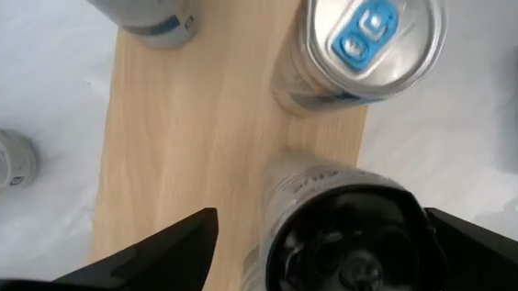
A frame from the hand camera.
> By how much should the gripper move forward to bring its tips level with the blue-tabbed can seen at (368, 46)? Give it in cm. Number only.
1.4
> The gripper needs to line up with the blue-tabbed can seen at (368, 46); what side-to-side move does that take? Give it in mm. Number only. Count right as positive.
17
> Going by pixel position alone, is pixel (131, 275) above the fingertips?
no
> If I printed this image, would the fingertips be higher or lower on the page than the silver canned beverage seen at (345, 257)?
higher
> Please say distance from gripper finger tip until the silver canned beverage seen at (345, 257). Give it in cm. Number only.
2.4
